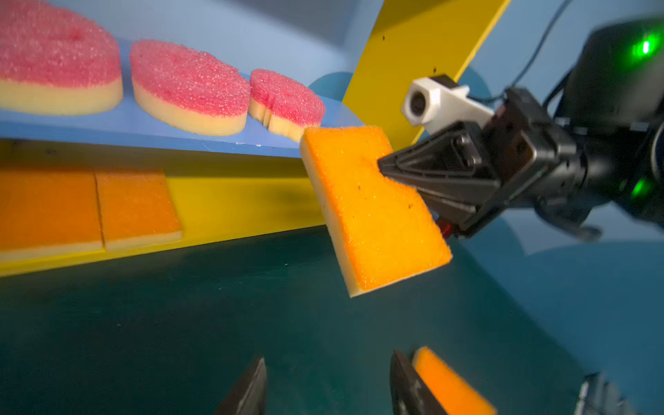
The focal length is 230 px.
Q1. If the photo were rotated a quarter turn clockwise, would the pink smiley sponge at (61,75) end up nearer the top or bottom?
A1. top

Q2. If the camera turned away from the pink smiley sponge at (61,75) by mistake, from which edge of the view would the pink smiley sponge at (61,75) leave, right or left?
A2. left

